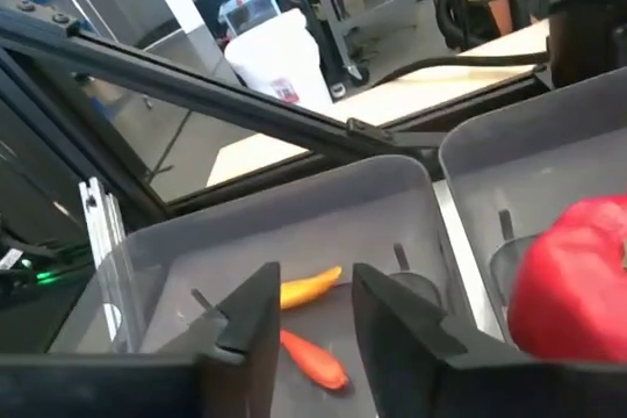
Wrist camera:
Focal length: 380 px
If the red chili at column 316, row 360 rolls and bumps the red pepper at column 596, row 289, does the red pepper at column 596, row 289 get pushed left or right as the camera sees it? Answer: right
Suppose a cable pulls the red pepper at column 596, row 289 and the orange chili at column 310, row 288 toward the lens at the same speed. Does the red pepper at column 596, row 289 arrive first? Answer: yes
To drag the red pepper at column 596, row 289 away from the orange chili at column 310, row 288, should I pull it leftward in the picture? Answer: no
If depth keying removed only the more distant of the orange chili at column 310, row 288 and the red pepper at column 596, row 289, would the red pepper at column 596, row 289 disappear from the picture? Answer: no
